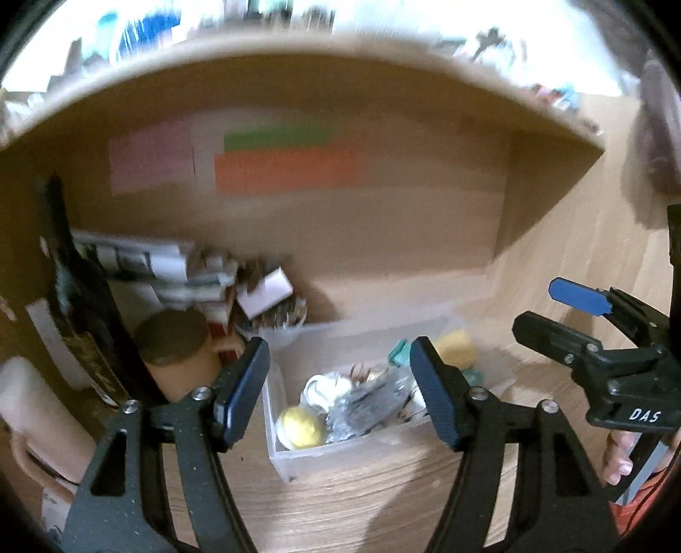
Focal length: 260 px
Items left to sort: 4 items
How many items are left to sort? There are 4 items left to sort.
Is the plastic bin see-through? Yes, it's translucent.
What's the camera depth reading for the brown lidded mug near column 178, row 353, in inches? 8.0 in
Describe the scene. A wooden shelf compartment holds a clear plastic bin of assorted small items, with a dark bottle, a mug and a cluttered stack to its left. Colored paper notes are stuck on the back panel, and more items sit on the shelf above. Black gripper fingers reach in from the bottom, and another black gripper held by a hand is at the right.
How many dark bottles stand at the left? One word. One
